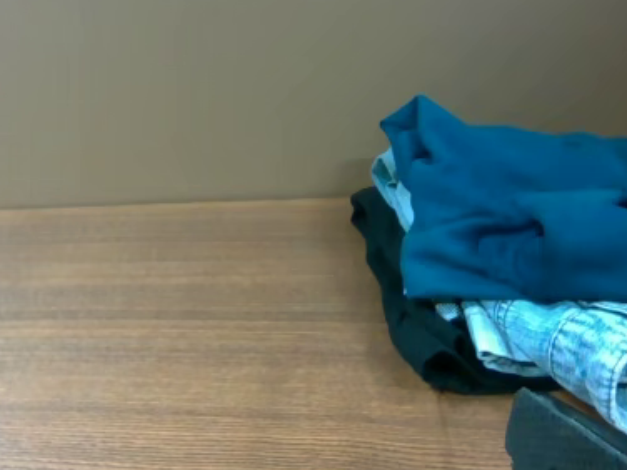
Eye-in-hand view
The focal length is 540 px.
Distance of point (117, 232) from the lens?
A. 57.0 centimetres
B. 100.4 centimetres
A.
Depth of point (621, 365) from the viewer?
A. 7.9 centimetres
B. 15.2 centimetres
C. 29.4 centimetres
C.
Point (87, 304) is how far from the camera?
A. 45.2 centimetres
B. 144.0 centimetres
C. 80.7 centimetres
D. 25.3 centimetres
A.
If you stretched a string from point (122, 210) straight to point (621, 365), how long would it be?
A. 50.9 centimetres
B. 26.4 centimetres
A.
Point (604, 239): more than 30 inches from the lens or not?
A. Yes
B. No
B.
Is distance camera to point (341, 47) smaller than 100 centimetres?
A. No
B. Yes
B.
